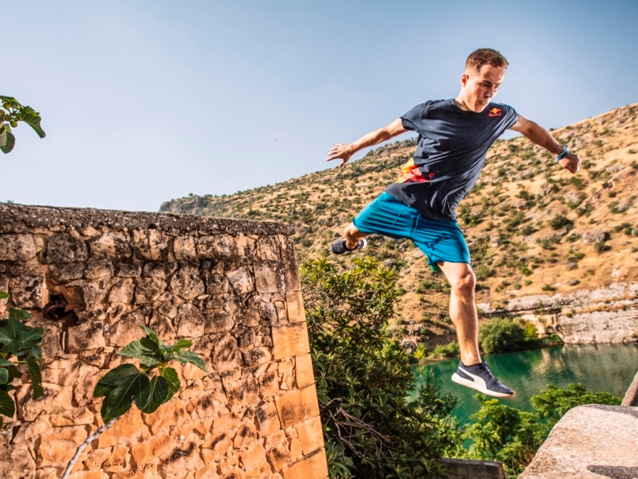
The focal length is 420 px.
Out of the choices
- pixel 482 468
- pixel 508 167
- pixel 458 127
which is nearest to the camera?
pixel 458 127

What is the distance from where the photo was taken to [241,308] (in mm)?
2697

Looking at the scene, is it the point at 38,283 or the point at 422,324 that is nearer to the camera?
the point at 38,283

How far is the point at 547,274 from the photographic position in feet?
96.8

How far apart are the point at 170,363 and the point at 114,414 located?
771mm

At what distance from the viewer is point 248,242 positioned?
2829 millimetres

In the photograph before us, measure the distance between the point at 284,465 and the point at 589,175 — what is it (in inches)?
1600

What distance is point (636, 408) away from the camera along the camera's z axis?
4.80 m

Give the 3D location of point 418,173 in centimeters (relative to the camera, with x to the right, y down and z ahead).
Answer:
(59, -39, 252)

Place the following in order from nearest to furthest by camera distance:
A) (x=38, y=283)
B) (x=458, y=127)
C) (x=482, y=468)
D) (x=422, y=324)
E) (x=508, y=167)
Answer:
(x=38, y=283) < (x=458, y=127) < (x=482, y=468) < (x=422, y=324) < (x=508, y=167)

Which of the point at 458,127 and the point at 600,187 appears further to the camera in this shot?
the point at 600,187

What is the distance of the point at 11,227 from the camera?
192 cm

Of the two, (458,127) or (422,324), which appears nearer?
(458,127)

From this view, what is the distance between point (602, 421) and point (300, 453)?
11.3 feet

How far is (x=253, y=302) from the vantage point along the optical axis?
2.76 metres

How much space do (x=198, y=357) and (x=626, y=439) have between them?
4048mm

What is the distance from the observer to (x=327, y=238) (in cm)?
2591

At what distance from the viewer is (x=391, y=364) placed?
210 inches

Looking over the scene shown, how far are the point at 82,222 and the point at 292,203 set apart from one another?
110 ft

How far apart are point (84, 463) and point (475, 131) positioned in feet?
8.61

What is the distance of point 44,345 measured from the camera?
6.35 feet

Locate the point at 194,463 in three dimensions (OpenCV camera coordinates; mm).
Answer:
(-711, 1271, 2335)

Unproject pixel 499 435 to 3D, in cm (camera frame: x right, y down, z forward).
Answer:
(468, 509, 1114)
